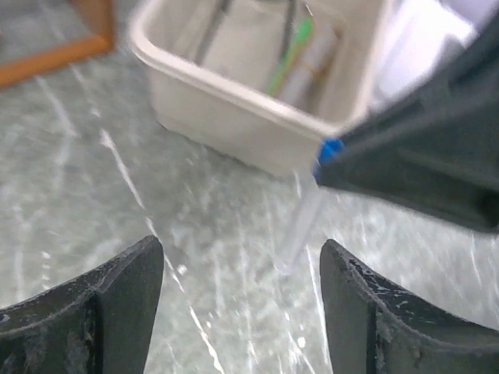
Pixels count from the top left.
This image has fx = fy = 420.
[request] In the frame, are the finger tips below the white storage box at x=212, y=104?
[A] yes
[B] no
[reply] A
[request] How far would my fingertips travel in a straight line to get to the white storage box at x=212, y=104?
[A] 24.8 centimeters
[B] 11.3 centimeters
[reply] A
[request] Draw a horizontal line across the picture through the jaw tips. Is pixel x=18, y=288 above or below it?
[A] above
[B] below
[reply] B
